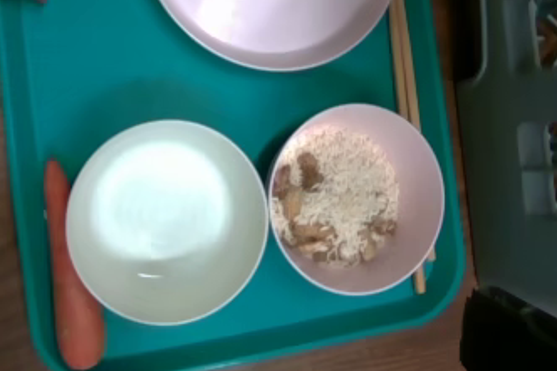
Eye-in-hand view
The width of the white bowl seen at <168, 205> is 11.8 cm.
